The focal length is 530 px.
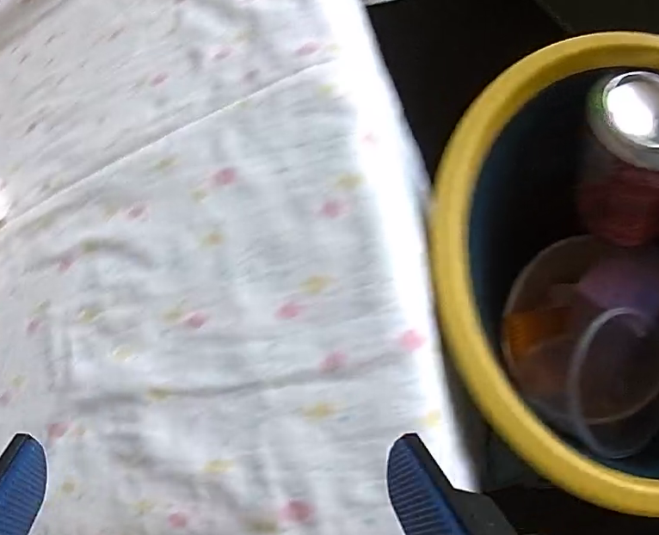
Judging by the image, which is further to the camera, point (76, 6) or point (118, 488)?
point (76, 6)

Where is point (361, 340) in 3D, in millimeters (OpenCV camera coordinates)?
(12, 26, 190)

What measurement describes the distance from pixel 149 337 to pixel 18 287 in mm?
103

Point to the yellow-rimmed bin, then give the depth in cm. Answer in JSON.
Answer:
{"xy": [463, 295], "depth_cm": 22.9}

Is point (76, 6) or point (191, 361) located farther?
point (76, 6)

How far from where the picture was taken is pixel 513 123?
0.854 ft

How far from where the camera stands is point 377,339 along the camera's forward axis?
188mm

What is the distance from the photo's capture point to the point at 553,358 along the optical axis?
323 millimetres

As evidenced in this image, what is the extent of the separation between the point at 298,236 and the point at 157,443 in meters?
0.103

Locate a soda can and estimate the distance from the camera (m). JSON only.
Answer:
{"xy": [643, 149], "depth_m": 0.226}

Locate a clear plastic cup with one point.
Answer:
(609,372)

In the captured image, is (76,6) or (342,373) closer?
(342,373)

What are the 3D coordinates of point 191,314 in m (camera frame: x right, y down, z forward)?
(-0.057, 0.019, 0.215)

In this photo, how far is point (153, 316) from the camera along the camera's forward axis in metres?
0.221

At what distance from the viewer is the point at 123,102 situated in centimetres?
27.3

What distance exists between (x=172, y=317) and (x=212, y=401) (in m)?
0.042

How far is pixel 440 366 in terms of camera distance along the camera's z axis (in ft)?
0.618

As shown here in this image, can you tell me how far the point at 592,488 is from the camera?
7.21 inches

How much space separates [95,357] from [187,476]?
74 mm

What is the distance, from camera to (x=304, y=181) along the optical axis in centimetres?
21.7
